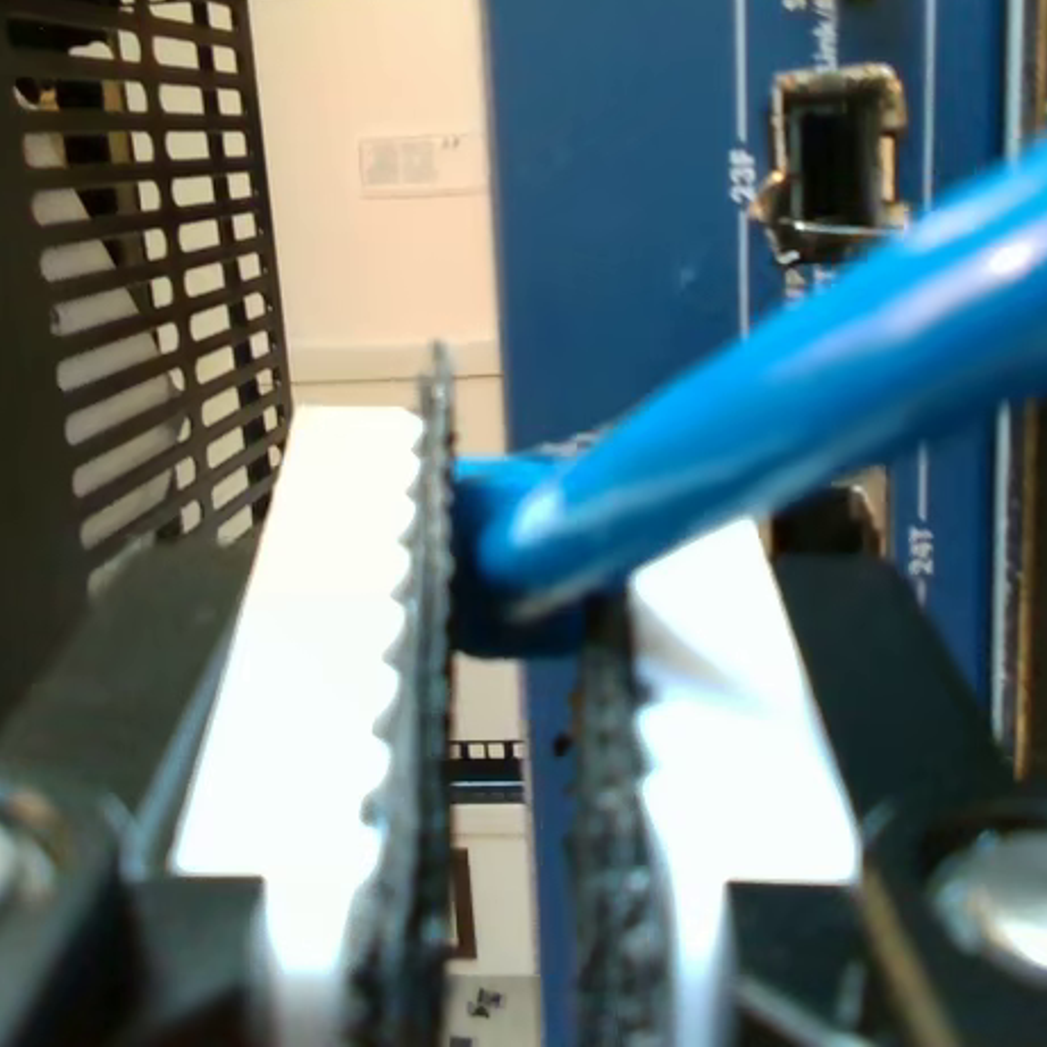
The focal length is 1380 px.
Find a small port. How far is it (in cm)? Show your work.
Pixel: (825, 200)
Edge pixels: (828, 72), (832, 262)
Apparent size = √((832 - 828)² + (262 - 72)²) = 190 px
Real size ≈ 1.6 cm
Depth = focal length · real size / apparent size = 1380 · 1.6 / 190 = 11.6 cm
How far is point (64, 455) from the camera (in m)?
0.360
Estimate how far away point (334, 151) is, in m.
2.308
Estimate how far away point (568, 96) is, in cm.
12.1
